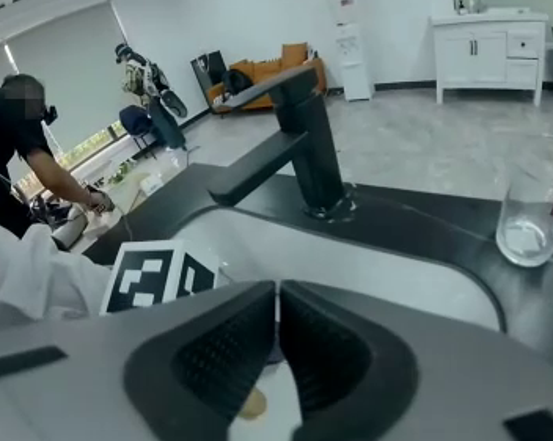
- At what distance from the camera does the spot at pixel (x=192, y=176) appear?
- The distance between the lens and the spot at pixel (x=192, y=176) is 52.4 centimeters.
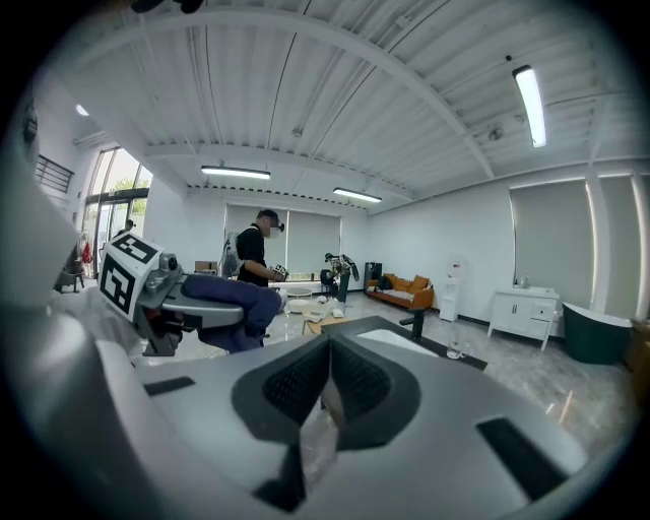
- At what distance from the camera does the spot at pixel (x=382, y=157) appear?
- The distance between the lens and the spot at pixel (x=382, y=157) is 217.6 centimeters.
